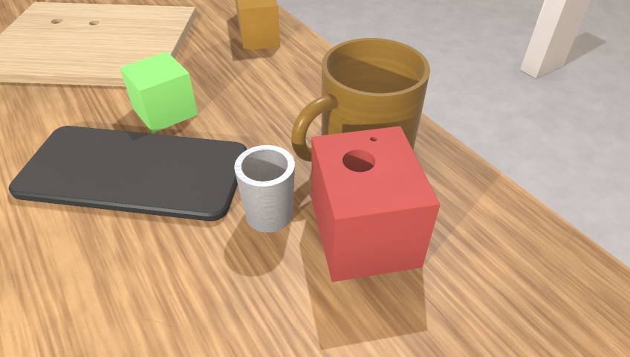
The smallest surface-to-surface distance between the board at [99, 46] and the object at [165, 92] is 16 millimetres.
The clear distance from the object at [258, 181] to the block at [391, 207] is 12 millimetres.
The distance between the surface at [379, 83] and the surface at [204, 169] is 152 millimetres.
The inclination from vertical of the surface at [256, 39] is 0 degrees.
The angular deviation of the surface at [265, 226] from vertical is 3 degrees.
